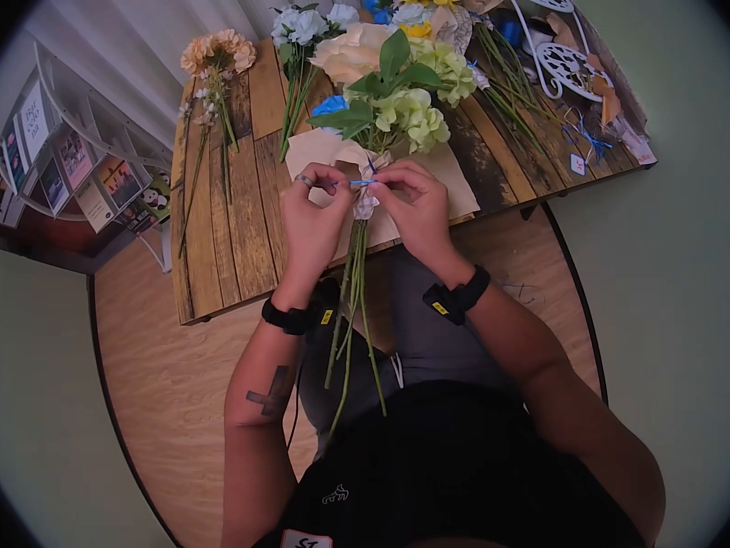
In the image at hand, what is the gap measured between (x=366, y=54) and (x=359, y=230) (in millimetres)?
232

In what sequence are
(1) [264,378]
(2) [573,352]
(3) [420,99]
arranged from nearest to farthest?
(3) [420,99] < (1) [264,378] < (2) [573,352]

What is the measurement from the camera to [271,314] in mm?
337

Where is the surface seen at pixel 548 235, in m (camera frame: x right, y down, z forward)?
(0.837, -0.178, 1.077)

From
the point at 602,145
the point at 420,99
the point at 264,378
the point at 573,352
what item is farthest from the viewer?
the point at 573,352

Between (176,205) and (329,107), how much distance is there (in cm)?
42.0

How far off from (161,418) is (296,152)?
1721 mm

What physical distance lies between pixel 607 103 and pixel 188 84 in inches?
46.19

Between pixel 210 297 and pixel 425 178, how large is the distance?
415mm

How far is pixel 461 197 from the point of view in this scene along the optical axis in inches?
16.67

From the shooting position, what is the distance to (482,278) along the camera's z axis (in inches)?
13.68

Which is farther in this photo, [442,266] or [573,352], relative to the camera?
[573,352]

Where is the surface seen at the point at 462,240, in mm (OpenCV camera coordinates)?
(371, -127, 1020)

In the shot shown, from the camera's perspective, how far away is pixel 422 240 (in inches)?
13.10

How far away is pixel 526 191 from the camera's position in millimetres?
413

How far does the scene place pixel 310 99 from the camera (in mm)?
514

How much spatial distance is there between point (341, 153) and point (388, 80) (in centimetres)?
11.8

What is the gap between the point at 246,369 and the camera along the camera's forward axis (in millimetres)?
337

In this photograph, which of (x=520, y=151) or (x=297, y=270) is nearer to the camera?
(x=297, y=270)

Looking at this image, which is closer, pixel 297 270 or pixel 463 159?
pixel 297 270

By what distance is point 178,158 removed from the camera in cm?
55.4

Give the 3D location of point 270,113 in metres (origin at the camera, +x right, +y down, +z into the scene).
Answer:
(-0.214, -0.356, 0.527)

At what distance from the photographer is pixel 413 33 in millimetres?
378
